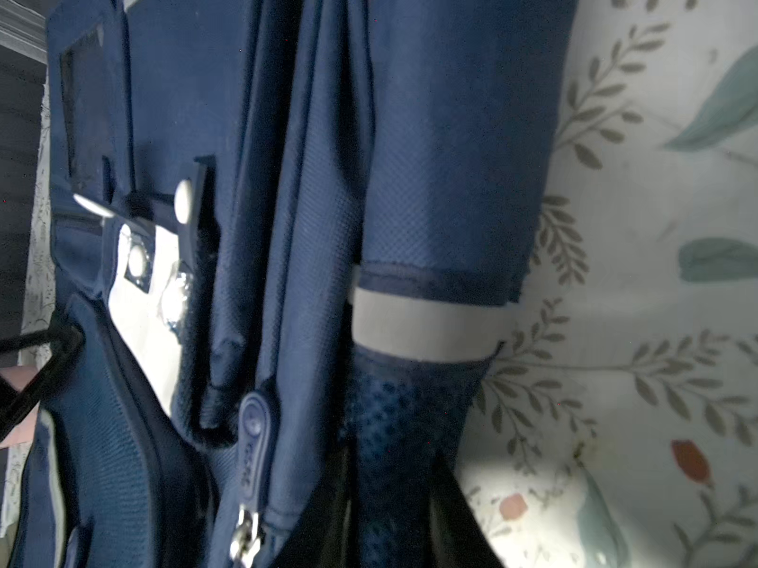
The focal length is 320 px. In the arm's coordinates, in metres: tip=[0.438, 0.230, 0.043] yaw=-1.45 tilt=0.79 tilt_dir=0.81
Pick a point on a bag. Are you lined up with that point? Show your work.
Bag: pixel (299, 158)
Going straight down, the gripper lands at: (430, 428)
Offset right in the image ≈ -0.015 m
Offset up in the image ≈ 0.081 m
Image right, in the arm's axes = (cos(yaw), sin(yaw)) = (cos(-1.45), sin(-1.45)) = (0.121, -0.993)
Image up, in the arm's axes = (-sin(yaw), cos(yaw)) = (0.993, 0.121)
Move = offset right · image right + offset up · image up = -0.015 · (0.121, -0.993) + 0.081 · (0.993, 0.121) = (0.079, 0.025) m
New position = tip + move = (0.438, 0.230) + (0.079, 0.025) = (0.517, 0.255) m
Length of the move = √(0.079² + 0.025²) = 0.083 m
Lined up (within 0.02 m)? 0.083 ≥ 0.02, so no
